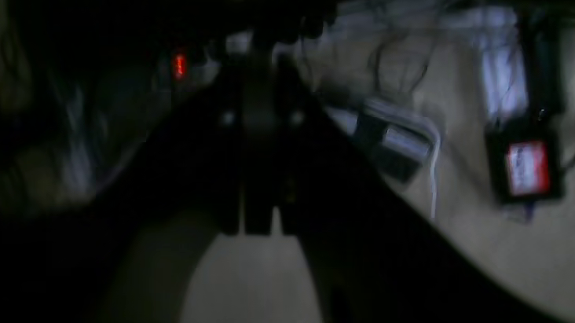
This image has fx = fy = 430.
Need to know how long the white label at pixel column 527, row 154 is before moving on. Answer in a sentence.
Based on the photo, the length of the white label at pixel column 527, row 154 is estimated at 8.5 centimeters.
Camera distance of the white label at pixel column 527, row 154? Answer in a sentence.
The estimated depth of the white label at pixel column 527, row 154 from the camera is 69.2 centimeters.
